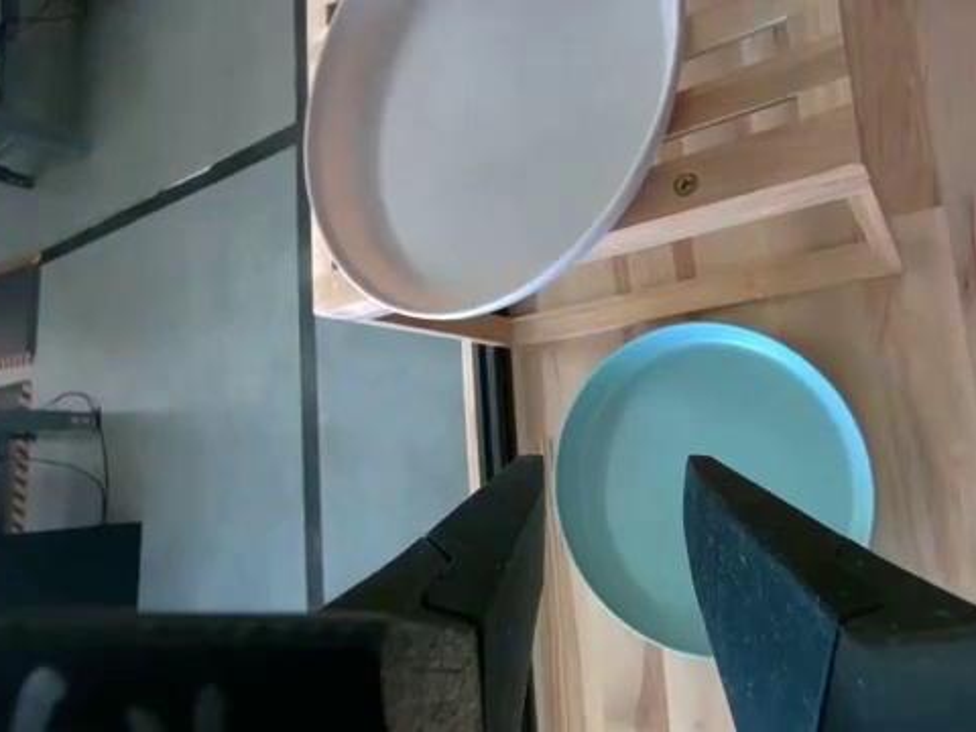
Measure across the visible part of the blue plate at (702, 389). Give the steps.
Physical size ~ 18.5 cm
Edges: (576, 564), (828, 385)
Size in the image = sqrt((828 - 576)**2 + (564 - 385)**2) = 309 px
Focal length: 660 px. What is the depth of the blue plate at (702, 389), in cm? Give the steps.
Distance = focal length * physical size / size in the image = 660 * 18.5 / 309 = 39.5 cm
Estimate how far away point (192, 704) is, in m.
0.037
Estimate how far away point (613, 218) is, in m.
0.222
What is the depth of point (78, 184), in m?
2.870
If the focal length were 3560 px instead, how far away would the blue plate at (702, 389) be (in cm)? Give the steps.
Distance = focal length * physical size / size in the image = 3560 * 18.5 / 309 = 213.1 cm
